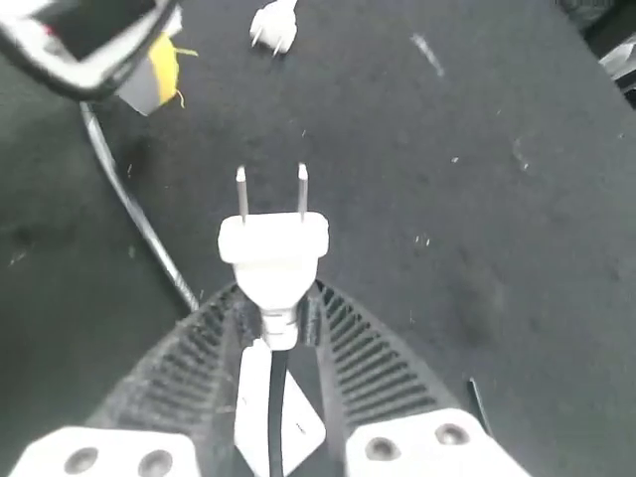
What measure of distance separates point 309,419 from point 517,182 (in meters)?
0.201

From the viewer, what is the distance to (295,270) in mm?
113

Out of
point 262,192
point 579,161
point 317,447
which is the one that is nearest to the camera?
point 317,447

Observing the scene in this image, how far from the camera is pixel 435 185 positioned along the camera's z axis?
10.56 inches

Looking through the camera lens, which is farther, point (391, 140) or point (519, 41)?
point (519, 41)

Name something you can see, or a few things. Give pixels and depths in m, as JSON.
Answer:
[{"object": "loose plug", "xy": [272, 25], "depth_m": 0.252}, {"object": "white plug", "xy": [272, 248], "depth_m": 0.107}]

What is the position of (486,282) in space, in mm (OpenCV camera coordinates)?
(98, 28, 256)

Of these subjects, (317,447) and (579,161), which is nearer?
(317,447)

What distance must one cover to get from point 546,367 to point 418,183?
0.123 metres

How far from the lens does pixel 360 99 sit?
10.65 inches

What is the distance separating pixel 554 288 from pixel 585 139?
0.134m

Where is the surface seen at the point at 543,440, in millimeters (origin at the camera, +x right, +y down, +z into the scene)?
(119, 107, 233)

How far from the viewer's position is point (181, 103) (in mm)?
228

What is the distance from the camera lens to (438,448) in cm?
7.4

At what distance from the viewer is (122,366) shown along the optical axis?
18.0 centimetres

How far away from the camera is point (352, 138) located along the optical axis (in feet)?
0.846

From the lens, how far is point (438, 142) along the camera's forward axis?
28.1cm

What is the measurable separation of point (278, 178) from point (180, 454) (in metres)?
0.173
